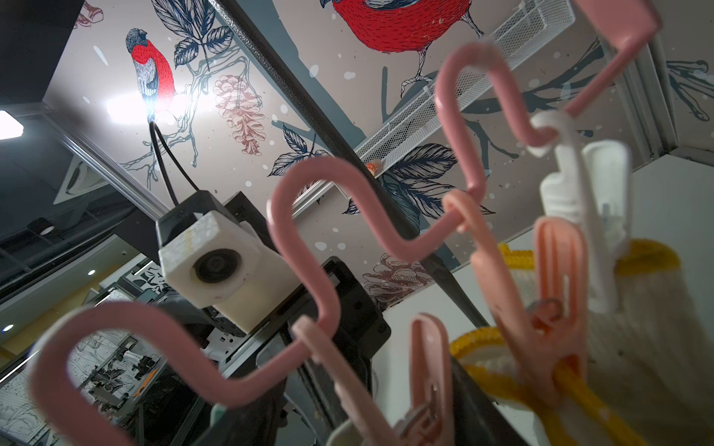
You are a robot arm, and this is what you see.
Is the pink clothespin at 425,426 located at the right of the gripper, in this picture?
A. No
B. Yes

B

